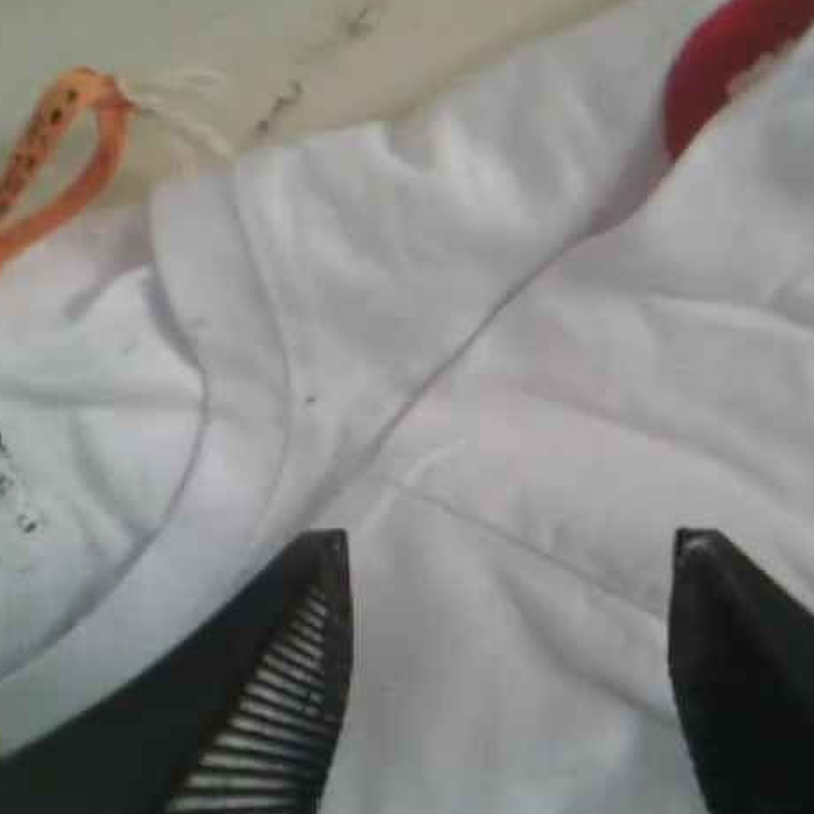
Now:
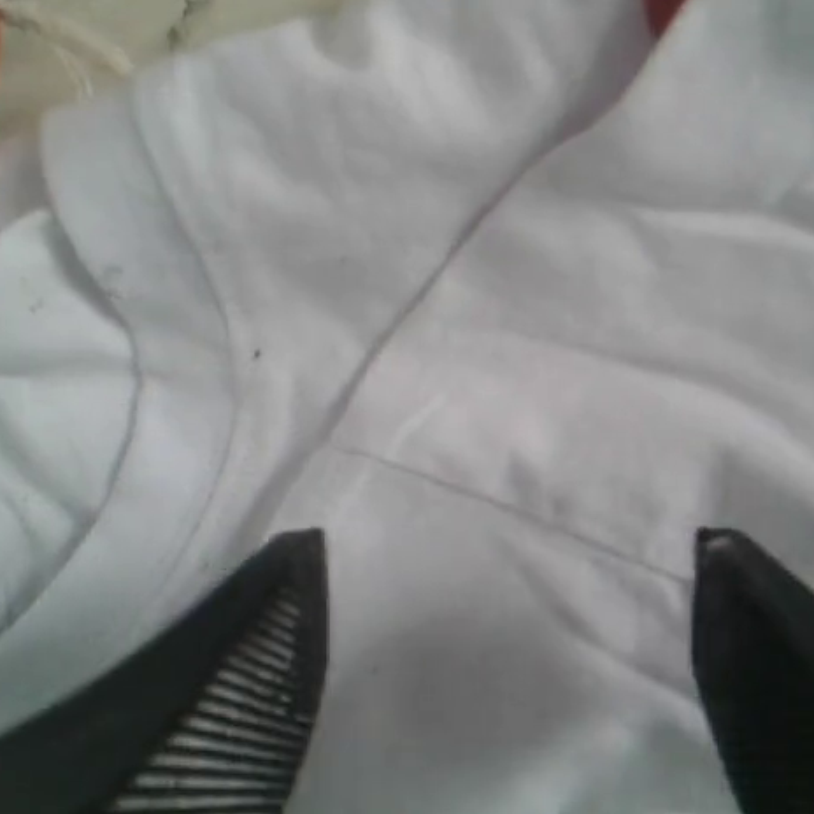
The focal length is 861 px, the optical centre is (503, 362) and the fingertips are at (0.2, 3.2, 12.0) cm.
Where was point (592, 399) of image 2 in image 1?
[597, 453]
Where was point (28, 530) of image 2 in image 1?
[93, 545]
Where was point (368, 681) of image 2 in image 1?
[380, 699]
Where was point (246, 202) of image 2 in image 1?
[316, 270]
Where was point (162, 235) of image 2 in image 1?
[244, 294]
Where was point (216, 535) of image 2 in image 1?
[260, 553]
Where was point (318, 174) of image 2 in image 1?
[380, 251]
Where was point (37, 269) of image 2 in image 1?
[133, 317]
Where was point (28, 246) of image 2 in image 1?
[129, 297]
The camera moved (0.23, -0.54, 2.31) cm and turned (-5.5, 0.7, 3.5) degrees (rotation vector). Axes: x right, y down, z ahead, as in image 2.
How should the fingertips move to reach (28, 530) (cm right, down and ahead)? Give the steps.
In image 1: (93, 545)
Lens distortion: small
Corrected for the turn = (93, 545) rotated by (5.5, -0.7, -3.5) degrees = (96, 485)
Parallax in x = 96 - 28 = 68 px
Pixels from centre = 96 - 503 = -407 px
Depth = (focal length × move right - pixels from centre × move ahead) / parallax = (861 × 0.23 - (-407) × 2.31) / 68 = (198.03 - (-940.17)) / 68 = 1138.2 / 68 = 16.7 cm
Right of the camera ≈ -9.0 cm
Down from the camera ≈ 3.2 cm
From the fingertips = (right, down, depth) - fingertips = (-9.0, 3.2, 16.7) - (0.2, 3.2, 12.0) = (-9.2, 0.0, 4.7) cm
If I closed now, would that point be between the fingertips? no
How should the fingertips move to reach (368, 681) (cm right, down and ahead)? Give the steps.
In image 1: (380, 699)
Lens distortion: small
Corrected for the turn = (380, 699) rotated by (5.5, -0.7, -3.5) degrees = (391, 614)
Parallax in y = 614 - 681 = -67 px
Pixels from centre = 614 - 362 = 252 px
Depth = (focal length × move down - pixels from centre × move ahead) / parallax = (861 × (-0.54) - 252 × 2.31) / (-67) = (-464.94 - 582.12) / (-67) = -1047.06 / (-67) = 15.6 cm
Right of the camera = (x - centre x) × depth / focal length = (368 - 503) × 15.6 / 861 = -2.4 cm
Down from the camera = (y - centre y) × depth / focal length = (681 - 362) × 15.6 / 861 = 5.8 cm
From the fingertips = (right, down, depth) - fingertips = (-2.4, 5.8, 15.6) - (0.2, 3.2, 12.0) = (-2.6, 2.6, 3.6) cm
If I closed now, would that point be between the fingertips? no
